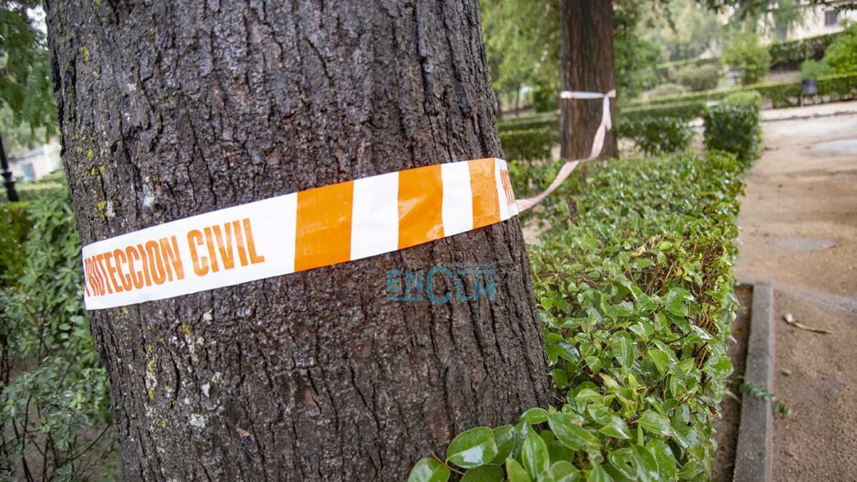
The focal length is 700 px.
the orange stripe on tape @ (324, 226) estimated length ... 9.7 centimeters
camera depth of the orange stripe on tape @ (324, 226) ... 78.5 centimeters
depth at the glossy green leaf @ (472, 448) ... 78.7 centimeters
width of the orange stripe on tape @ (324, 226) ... 6.2 centimeters
